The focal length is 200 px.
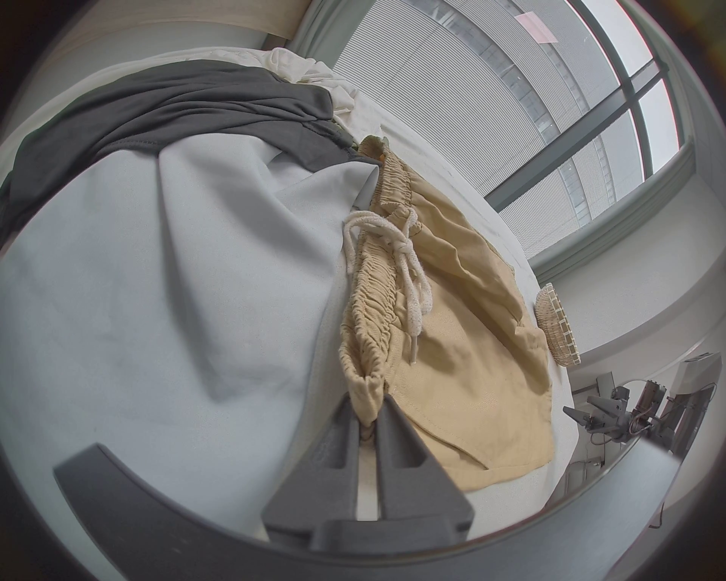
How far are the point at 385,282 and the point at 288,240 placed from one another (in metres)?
0.061

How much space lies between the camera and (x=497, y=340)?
0.705ft

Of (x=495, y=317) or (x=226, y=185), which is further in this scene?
(x=495, y=317)

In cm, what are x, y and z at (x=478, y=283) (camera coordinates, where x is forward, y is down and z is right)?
(17.2, -0.7, 11.2)

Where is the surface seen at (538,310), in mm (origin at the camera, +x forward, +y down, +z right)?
(450, 57, 514)

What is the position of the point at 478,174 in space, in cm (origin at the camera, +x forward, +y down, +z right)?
(108.4, -78.8, 78.6)

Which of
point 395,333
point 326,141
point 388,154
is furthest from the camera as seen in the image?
point 388,154

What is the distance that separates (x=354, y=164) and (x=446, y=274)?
0.437 ft

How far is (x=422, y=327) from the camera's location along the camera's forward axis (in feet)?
0.430

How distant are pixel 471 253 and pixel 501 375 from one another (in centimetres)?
15.9

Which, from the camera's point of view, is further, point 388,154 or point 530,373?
point 530,373

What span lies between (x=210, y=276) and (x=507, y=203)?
162.0cm

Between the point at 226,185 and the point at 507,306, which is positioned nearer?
the point at 226,185

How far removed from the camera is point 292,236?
0.330ft

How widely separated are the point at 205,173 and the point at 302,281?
7.7cm

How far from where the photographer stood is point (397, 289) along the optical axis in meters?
0.123

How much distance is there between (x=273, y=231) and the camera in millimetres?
94

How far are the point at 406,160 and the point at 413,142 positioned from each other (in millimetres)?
223

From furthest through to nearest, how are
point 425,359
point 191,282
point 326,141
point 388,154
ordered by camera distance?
1. point 388,154
2. point 326,141
3. point 425,359
4. point 191,282

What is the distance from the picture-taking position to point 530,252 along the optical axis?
1426mm

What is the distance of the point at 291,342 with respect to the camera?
0.281 feet

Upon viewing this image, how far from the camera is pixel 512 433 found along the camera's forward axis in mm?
157

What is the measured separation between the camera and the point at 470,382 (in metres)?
0.151
